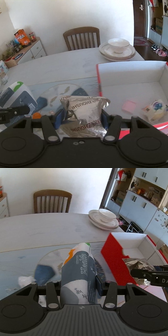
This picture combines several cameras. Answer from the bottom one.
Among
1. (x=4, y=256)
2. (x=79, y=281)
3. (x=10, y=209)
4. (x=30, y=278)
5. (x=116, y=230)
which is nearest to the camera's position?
(x=79, y=281)

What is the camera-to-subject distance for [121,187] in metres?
2.300

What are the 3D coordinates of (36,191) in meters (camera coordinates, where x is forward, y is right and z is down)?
(0.868, -0.555, -0.717)

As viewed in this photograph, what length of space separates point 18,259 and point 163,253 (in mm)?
1956

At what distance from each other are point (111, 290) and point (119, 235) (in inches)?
13.26

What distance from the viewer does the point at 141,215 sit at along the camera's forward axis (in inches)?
71.56

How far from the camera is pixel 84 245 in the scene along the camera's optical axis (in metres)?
0.135

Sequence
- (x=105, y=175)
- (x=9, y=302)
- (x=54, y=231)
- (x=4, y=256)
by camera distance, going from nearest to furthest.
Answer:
(x=9, y=302), (x=4, y=256), (x=54, y=231), (x=105, y=175)

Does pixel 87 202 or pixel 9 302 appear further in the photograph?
pixel 87 202

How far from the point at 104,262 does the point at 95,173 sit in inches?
46.03

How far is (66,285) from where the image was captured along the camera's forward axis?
0.087m

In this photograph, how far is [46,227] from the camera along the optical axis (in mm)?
455

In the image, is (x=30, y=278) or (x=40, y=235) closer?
(x=30, y=278)

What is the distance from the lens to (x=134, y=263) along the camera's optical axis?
0.194 metres

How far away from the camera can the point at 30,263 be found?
0.304 metres

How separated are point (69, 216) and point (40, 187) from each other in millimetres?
721

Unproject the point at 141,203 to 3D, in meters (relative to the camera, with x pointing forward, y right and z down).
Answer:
(1.736, 1.324, -1.129)

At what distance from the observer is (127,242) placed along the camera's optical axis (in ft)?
1.451

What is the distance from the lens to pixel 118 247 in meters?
0.317

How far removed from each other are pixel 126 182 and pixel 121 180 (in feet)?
0.605

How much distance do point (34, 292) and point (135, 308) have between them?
0.273 feet

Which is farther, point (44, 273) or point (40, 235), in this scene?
point (40, 235)

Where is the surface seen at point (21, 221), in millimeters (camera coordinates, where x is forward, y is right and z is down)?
(449, -353, -177)
